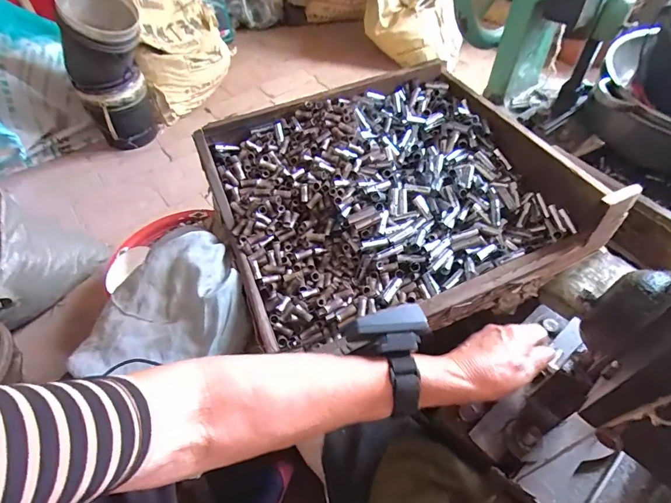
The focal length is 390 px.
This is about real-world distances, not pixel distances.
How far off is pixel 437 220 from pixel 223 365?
36.1 cm

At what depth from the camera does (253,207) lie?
538mm

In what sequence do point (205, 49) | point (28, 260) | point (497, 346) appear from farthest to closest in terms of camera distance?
point (205, 49)
point (28, 260)
point (497, 346)

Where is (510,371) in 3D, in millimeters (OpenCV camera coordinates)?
(156, 107, 351)

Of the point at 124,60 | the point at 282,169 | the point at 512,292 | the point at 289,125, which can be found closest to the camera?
the point at 512,292

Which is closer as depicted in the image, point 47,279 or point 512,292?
point 512,292

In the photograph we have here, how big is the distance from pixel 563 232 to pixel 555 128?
32.4cm

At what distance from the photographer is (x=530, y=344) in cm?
38.4

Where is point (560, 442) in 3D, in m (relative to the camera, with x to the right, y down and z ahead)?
(0.222, 0.188, 0.389)

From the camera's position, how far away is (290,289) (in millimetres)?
501

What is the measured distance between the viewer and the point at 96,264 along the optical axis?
3.577ft

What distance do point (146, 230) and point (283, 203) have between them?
0.657m

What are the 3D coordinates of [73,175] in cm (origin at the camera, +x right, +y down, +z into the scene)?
(-84.2, -24.3, 126.9)

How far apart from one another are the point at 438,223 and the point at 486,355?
0.230 meters

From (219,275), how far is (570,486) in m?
0.436

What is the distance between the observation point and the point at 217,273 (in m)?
0.496

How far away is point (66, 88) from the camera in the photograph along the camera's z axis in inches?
49.69

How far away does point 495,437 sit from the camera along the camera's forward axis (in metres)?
0.392

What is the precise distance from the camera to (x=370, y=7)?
195.4 centimetres

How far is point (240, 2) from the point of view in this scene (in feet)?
7.343

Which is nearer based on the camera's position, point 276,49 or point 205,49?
point 205,49

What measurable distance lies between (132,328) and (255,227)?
19.3 cm

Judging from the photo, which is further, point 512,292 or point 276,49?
point 276,49
